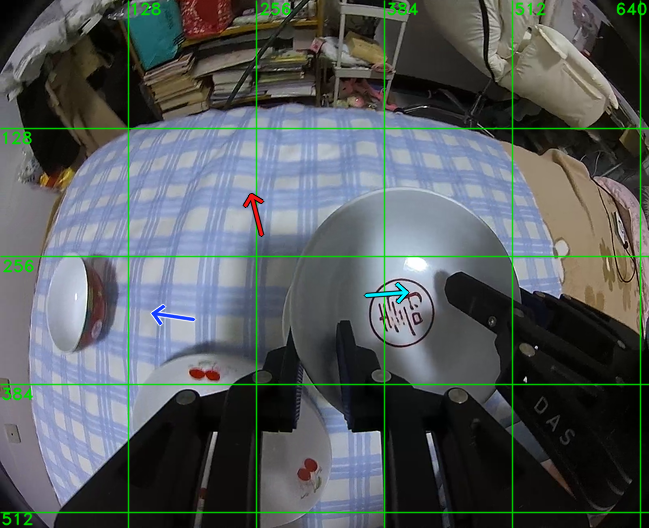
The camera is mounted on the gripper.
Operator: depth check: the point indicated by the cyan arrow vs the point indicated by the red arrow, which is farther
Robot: the point indicated by the red arrow
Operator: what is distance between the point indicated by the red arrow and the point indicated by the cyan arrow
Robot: 205 millimetres
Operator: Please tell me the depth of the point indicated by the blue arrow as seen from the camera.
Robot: 216 millimetres
